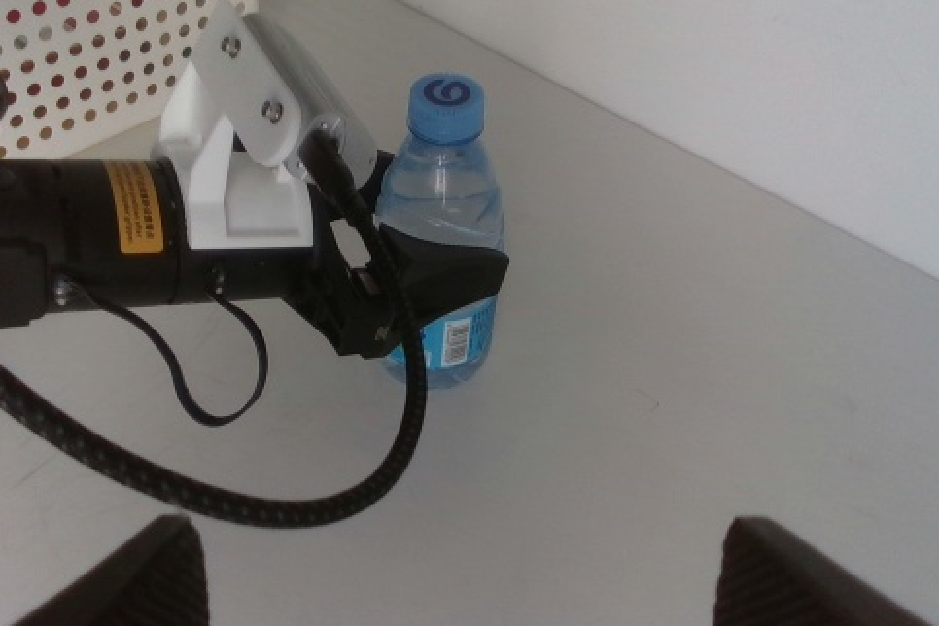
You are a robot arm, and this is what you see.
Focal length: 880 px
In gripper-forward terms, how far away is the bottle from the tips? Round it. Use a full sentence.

Measured along the approach axis, the fingertips are short of the bottle by 28 cm.

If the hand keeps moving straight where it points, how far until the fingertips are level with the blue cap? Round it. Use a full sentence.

Along where the gripper points, the separation between its tips and the blue cap is 28 cm.

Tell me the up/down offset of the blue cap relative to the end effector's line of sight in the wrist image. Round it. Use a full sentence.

Seen from the wrist camera, the blue cap sits off the gripper axis vertically, at 4 cm up.

